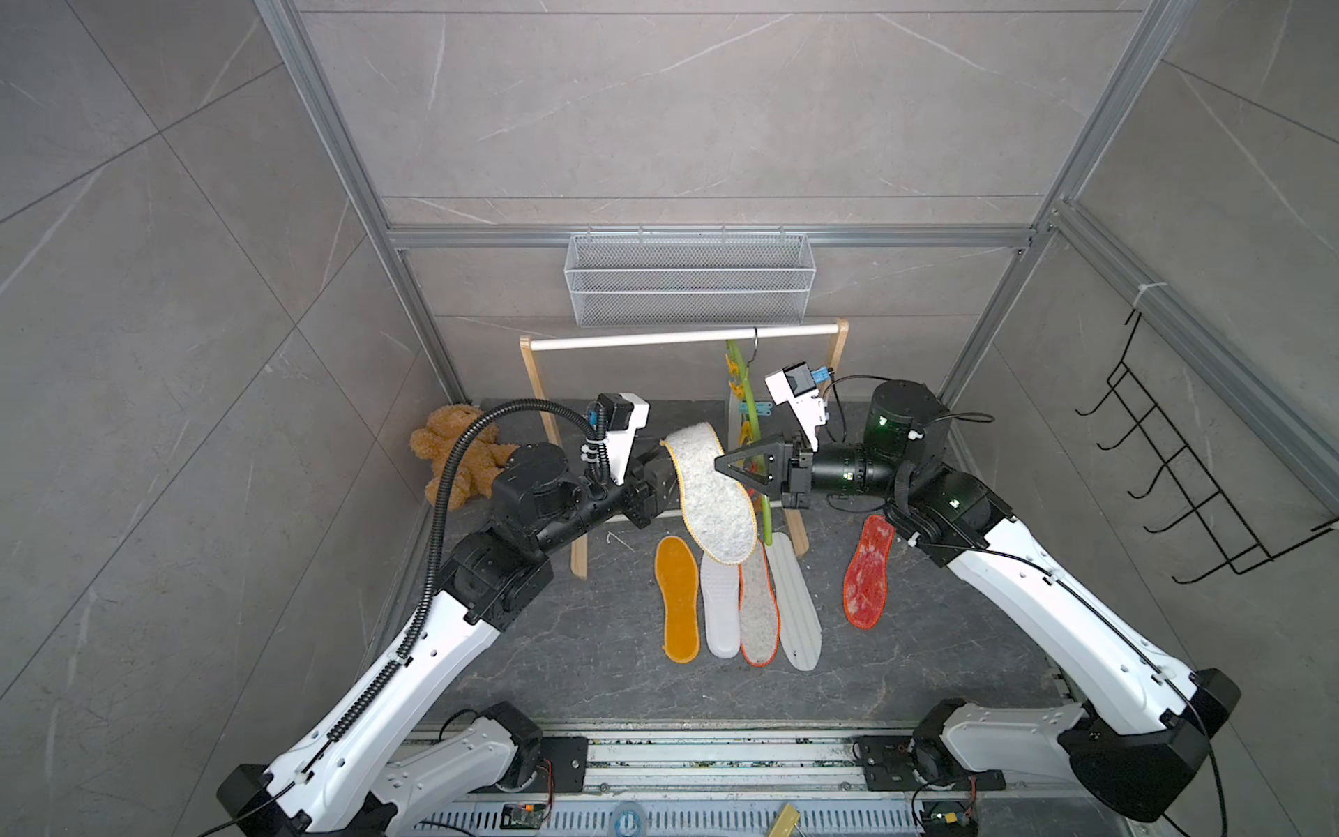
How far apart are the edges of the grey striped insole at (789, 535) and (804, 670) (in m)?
0.241
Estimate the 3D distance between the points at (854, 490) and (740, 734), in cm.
47.6
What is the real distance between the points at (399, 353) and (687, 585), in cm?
72.9
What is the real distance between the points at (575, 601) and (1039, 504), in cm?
89.8
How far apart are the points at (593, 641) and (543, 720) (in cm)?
13.7
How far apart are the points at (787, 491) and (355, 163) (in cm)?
87.0
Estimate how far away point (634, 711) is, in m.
0.807
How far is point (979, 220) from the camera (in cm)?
93.0
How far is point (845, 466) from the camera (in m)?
0.524
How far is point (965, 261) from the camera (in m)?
1.004
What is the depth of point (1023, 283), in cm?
99.8
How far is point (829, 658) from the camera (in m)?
0.857
